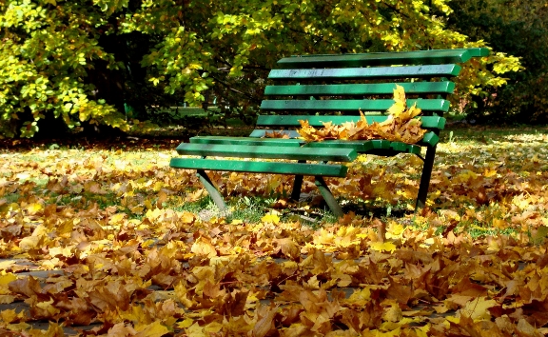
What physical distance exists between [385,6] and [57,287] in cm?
1008

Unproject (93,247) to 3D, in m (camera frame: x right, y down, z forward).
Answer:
(-0.88, 0.38, 3.98)

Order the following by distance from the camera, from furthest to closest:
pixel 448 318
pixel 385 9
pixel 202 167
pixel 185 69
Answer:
pixel 385 9 > pixel 185 69 > pixel 202 167 > pixel 448 318

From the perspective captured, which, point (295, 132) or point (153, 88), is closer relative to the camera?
point (295, 132)

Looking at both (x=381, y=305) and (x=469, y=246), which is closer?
(x=381, y=305)

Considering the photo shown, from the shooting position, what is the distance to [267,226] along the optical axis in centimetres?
452

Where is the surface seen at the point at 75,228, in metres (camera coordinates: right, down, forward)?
(-1.08, 0.33, 4.47)

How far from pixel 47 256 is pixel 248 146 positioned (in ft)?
5.36

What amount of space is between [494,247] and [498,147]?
7.42m

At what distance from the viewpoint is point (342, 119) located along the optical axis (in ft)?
17.9

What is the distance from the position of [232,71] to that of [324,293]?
28.1 feet

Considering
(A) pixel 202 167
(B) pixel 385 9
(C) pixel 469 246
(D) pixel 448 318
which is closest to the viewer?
(D) pixel 448 318

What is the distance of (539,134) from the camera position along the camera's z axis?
14.3 metres

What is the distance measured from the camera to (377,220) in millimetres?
4685

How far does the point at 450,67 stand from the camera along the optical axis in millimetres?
4975

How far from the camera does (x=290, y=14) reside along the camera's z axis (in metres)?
11.2

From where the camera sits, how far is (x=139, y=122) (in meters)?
12.2

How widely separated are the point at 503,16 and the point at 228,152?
16.5 metres

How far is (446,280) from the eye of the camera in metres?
3.03

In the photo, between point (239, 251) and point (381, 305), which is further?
point (239, 251)

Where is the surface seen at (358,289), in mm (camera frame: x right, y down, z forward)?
(316, 455, 3057)

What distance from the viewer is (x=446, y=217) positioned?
476cm

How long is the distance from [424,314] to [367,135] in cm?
233
